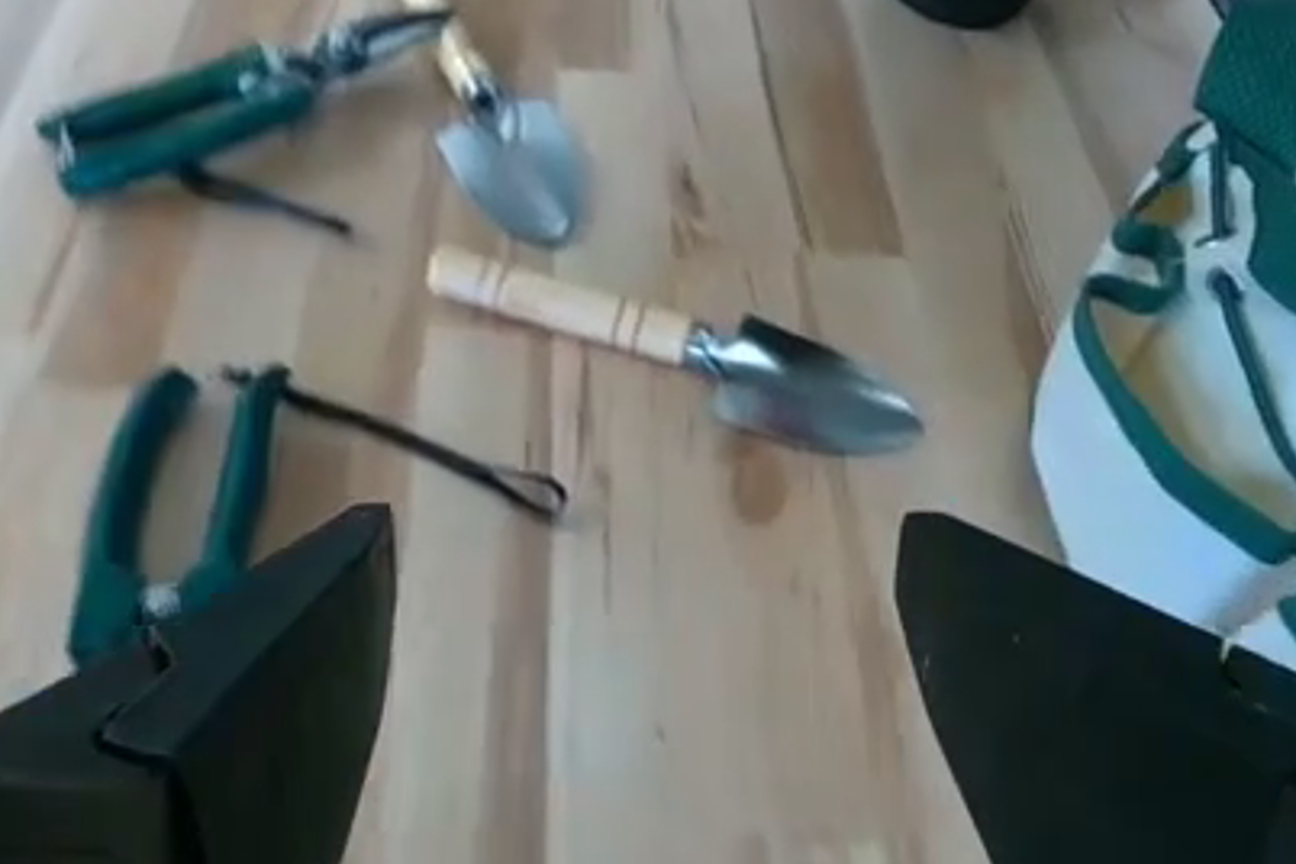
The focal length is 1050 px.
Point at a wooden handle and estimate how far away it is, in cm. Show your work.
Pixel: (475, 282)
Edge pixels: (431, 268), (684, 342)
Apparent span = sqrt((684 - 431)^2 + (342 - 268)^2) = 264 px
Actual span: about 9.3 cm
Distance = focal length * actual span / apparent span = 1050 * 9.3 / 264 = 37.0 cm
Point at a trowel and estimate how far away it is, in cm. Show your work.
Pixel: (797, 394)
Edge pixels: (448, 248), (910, 440)
Apparent span = sqrt((910 - 448)^2 + (440 - 248)^2) = 500 px
Actual span: about 17.2 cm
Distance = focal length * actual span / apparent span = 1050 * 17.2 / 500 = 36.1 cm
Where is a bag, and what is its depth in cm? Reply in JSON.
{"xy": [1294, 494], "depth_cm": 22.6}
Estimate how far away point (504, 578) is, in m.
0.314
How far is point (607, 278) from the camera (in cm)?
38.6
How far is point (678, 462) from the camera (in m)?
0.341
